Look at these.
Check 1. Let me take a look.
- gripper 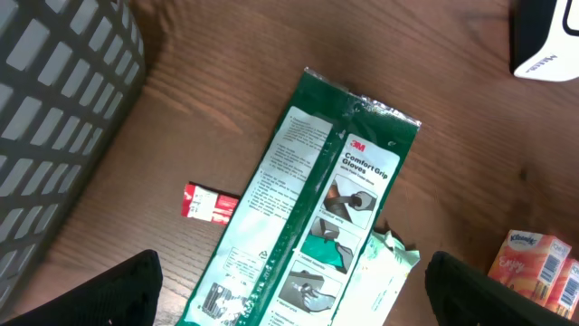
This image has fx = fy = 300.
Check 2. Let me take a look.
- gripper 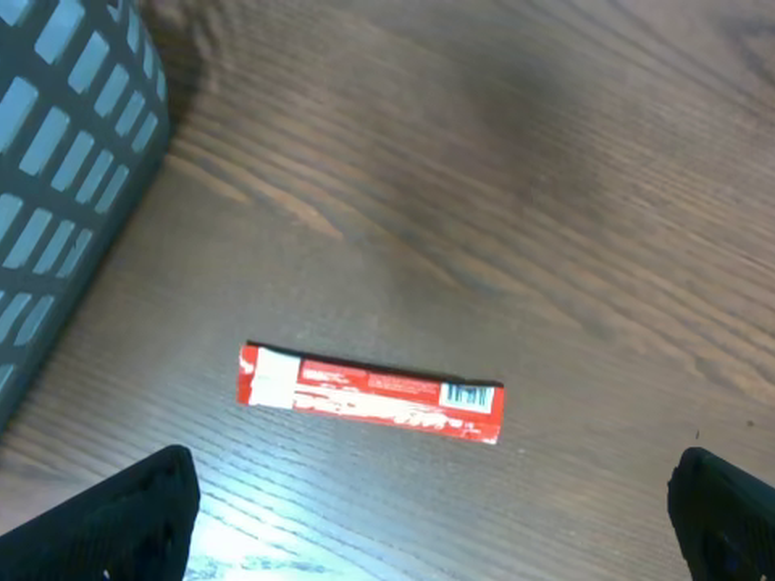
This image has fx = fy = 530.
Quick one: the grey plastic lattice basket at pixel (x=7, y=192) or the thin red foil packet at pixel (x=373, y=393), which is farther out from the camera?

the thin red foil packet

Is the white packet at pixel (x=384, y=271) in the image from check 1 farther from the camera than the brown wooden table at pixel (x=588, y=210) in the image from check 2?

nope

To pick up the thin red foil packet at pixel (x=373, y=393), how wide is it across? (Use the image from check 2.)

3.3cm

